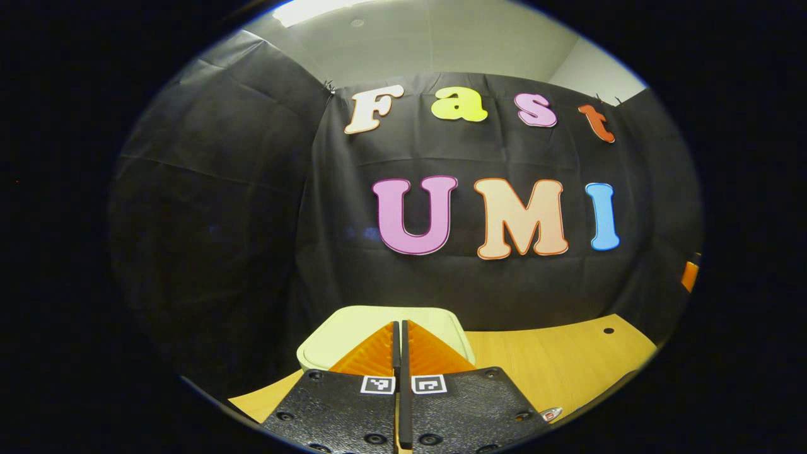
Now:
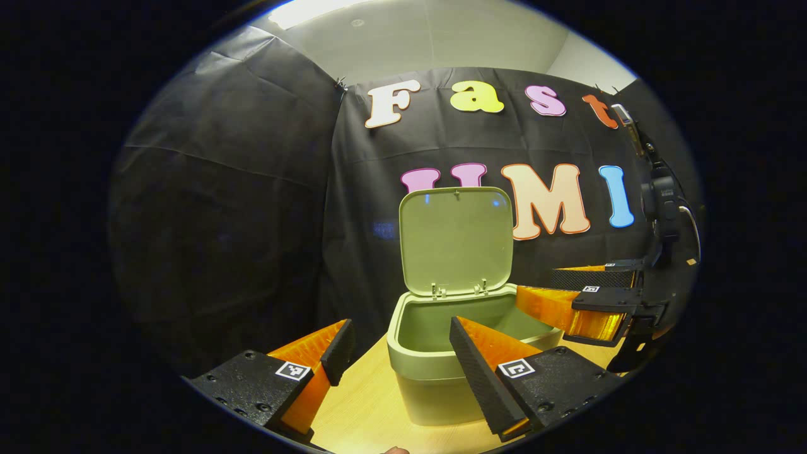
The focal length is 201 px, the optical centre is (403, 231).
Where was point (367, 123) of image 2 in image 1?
[346, 129]
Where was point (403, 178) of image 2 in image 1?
[374, 187]
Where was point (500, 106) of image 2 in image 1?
[484, 114]
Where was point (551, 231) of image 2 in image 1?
[523, 251]
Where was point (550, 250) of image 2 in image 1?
[520, 271]
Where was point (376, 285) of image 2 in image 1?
[345, 291]
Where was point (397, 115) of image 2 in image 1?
[376, 121]
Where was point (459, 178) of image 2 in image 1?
[428, 191]
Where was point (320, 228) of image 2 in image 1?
[292, 232]
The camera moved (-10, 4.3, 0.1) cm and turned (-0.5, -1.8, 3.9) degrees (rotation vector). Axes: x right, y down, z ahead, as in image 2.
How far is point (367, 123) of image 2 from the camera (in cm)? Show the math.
Same point in image 1: (346, 129)
Lens distortion: too large to triangulate
Estimated depth ≈ 78.9 cm
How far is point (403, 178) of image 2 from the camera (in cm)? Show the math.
Same point in image 1: (374, 187)
Lens distortion: too large to triangulate
Estimated depth ≈ 76.1 cm
